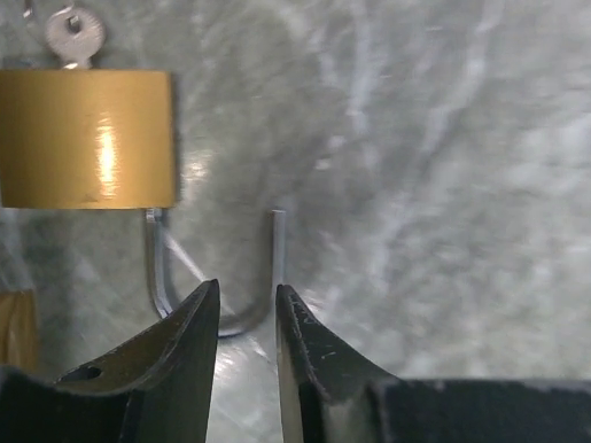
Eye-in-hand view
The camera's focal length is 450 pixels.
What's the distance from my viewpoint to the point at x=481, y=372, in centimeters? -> About 20.7cm.
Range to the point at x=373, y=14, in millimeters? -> Maybe 176mm.
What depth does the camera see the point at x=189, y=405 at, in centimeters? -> Around 9.6cm.
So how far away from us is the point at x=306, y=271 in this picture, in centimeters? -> Roughly 19.3cm from the viewpoint.
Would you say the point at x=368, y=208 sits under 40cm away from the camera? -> Yes.
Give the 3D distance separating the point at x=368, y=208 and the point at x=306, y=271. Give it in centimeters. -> Estimated: 3.7cm.
